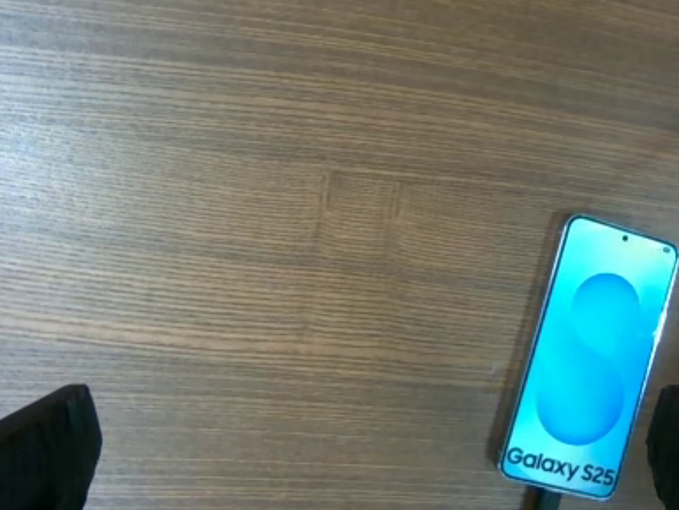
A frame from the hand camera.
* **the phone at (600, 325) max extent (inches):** 6
